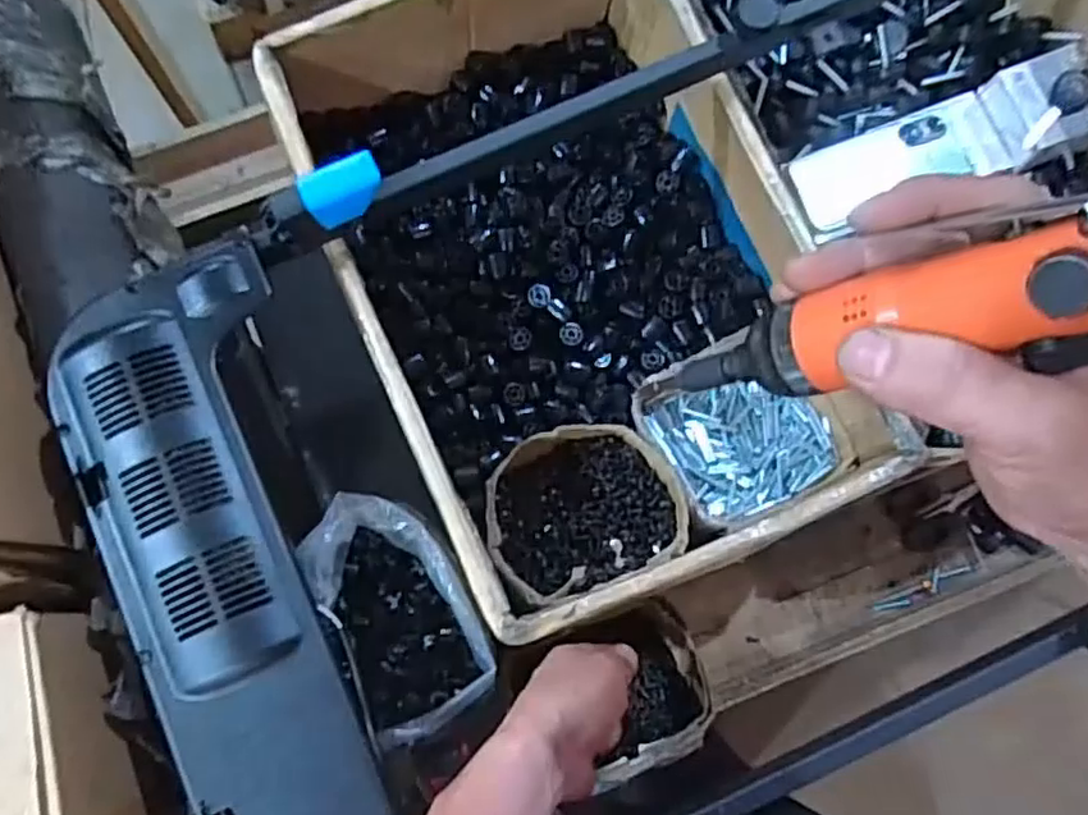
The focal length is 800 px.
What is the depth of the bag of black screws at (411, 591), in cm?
59.7
